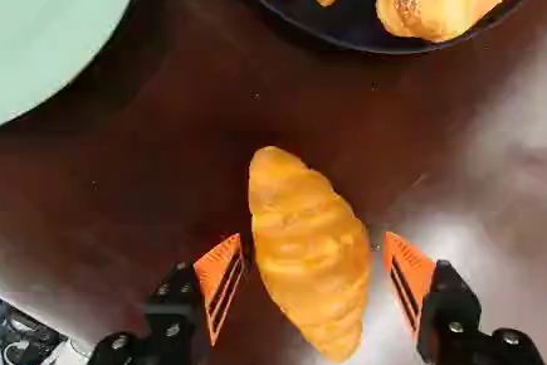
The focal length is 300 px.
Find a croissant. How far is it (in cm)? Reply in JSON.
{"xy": [313, 249], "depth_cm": 16.0}
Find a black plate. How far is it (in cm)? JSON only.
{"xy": [348, 23], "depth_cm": 17.5}
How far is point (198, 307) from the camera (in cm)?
12.5
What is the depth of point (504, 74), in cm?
21.1
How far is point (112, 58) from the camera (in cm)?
16.7
